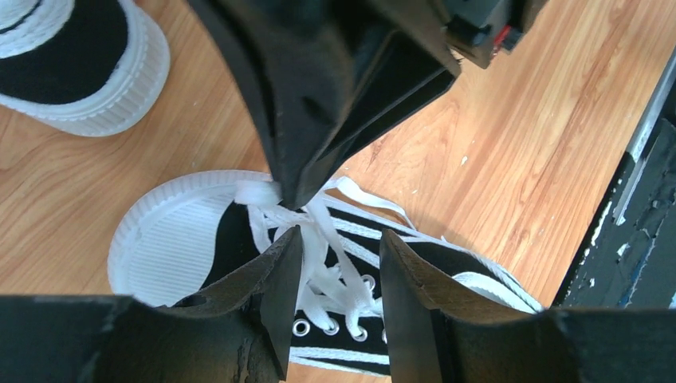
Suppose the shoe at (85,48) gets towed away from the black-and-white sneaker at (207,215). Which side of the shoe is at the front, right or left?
Left.

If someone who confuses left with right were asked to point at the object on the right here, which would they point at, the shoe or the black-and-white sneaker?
The shoe.

